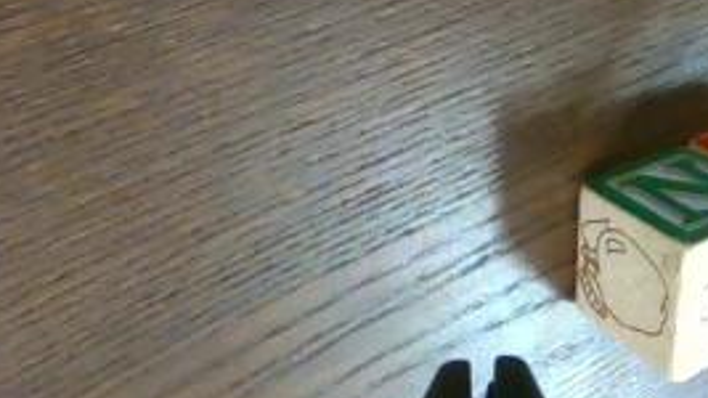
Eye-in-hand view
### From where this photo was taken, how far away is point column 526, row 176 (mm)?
160mm

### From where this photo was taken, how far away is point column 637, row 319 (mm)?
162mm

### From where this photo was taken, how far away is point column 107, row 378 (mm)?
139mm

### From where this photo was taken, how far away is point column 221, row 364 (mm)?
148mm

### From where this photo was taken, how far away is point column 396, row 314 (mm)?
160mm

